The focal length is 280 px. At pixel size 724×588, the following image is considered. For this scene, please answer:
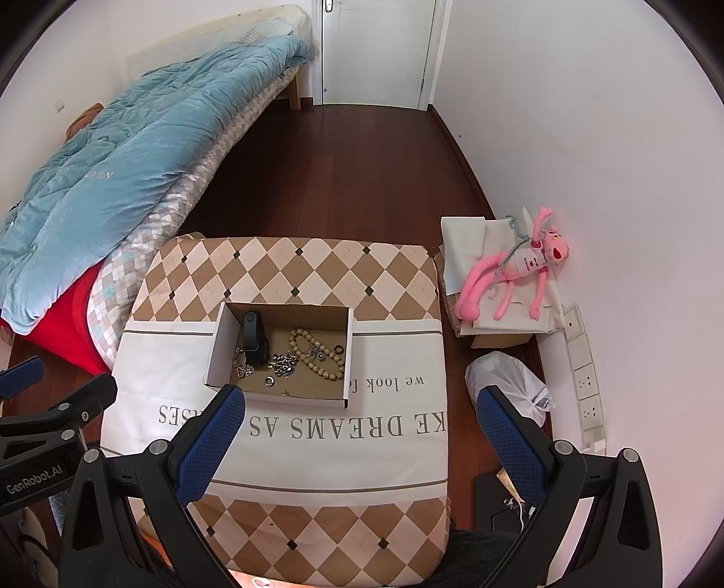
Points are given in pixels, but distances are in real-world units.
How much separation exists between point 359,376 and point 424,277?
20.7 centimetres

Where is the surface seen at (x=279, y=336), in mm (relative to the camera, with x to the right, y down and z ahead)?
(-121, 44, 408)

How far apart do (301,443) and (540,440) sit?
0.334m

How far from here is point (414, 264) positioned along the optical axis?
491 millimetres

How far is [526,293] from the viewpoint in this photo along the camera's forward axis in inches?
30.32

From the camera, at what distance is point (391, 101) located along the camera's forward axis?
1.832m

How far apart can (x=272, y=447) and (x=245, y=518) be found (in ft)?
0.388

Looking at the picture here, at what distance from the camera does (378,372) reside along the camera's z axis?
393 millimetres

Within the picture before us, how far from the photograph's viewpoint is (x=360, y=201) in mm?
1237

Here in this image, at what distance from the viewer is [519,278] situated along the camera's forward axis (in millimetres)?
787

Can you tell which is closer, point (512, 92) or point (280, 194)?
point (512, 92)

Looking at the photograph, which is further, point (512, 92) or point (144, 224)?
point (512, 92)

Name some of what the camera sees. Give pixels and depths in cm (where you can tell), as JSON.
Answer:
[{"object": "pink plush toy", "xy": [516, 272], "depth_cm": 75.5}, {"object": "cloth-covered table", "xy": [389, 434], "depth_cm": 35.0}, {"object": "black watch band", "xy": [254, 338]}, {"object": "blue quilt", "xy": [122, 181]}, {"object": "open cardboard box", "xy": [216, 348], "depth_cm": 32.9}, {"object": "wooden bead bracelet", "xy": [317, 351]}]

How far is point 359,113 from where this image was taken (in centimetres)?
177.3

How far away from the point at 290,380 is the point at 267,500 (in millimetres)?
178

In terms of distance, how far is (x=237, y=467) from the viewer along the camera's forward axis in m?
0.312

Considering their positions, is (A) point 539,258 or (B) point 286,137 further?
(B) point 286,137

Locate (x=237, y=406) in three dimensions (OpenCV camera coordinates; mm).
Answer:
(-49, 40, 100)
